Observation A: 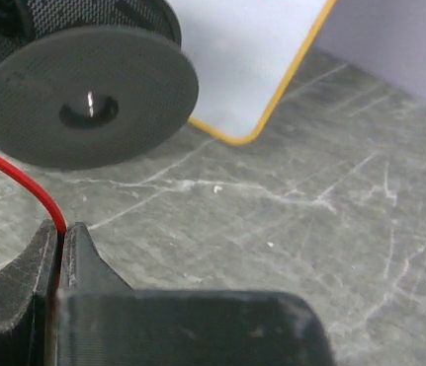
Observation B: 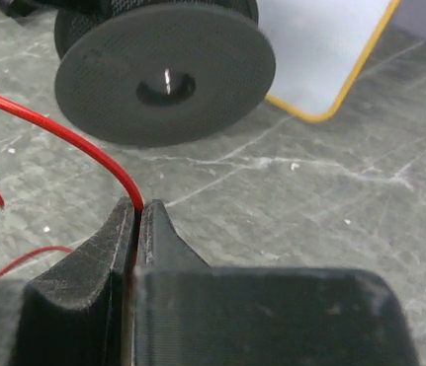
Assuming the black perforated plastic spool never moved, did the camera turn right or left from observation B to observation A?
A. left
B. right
B
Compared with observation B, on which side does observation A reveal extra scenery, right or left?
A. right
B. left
A
